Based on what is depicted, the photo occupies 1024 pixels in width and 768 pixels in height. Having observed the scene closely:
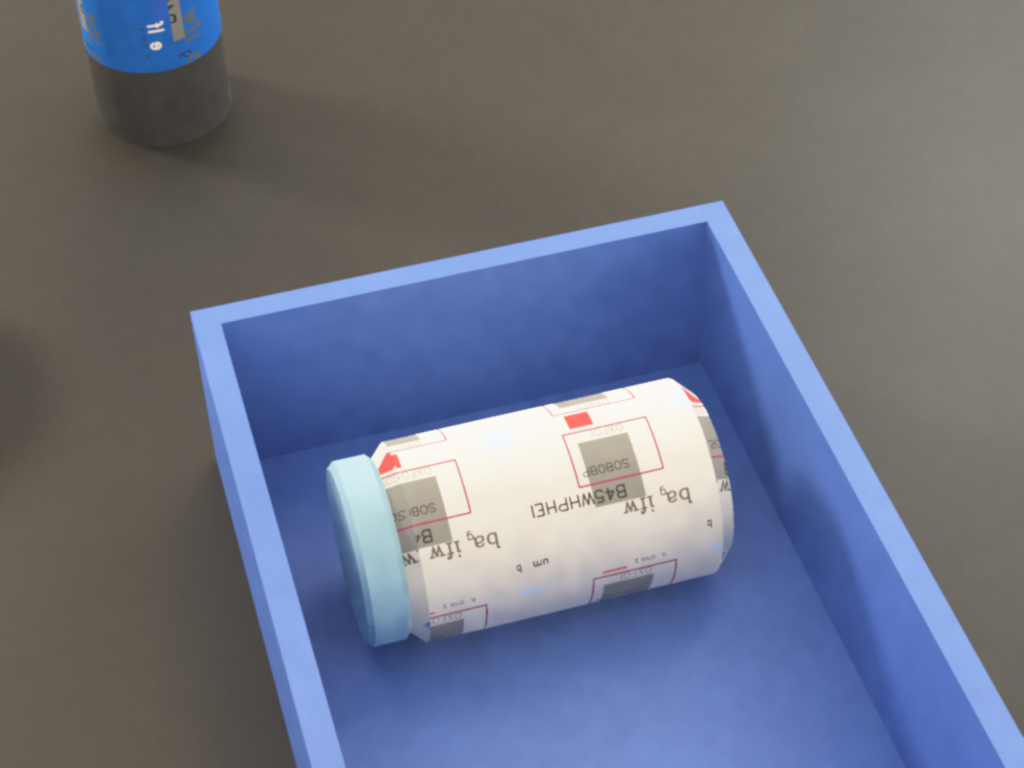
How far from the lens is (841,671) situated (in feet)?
2.42

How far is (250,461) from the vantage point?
0.71 metres

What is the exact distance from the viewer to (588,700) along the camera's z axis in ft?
2.40

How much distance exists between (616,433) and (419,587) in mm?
84

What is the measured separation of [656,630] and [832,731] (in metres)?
0.07

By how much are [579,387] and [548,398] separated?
1.3 cm

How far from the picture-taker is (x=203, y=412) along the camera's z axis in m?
0.84

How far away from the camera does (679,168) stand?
0.94 metres

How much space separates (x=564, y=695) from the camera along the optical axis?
733 millimetres

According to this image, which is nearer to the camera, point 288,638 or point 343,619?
point 288,638

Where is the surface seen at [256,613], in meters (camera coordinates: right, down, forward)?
(-0.090, 0.081, 0.766)

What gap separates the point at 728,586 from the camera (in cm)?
76.5

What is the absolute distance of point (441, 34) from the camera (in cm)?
101.1

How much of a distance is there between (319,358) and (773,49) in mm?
317

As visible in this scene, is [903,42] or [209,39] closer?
[209,39]

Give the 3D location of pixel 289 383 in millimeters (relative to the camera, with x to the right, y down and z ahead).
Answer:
(-81, 0, 792)

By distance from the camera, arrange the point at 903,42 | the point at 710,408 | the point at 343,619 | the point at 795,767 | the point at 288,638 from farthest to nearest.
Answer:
the point at 903,42, the point at 710,408, the point at 343,619, the point at 795,767, the point at 288,638
